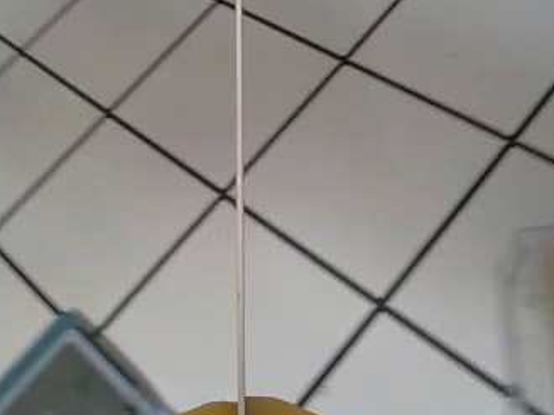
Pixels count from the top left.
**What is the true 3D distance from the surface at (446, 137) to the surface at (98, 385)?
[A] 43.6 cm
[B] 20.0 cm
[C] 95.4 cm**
[B]

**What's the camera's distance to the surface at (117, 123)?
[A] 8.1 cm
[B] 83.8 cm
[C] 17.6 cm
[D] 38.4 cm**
[D]

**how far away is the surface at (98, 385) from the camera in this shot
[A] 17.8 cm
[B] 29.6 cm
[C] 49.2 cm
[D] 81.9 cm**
[B]

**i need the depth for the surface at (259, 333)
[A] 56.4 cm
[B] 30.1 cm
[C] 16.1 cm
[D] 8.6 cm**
[B]

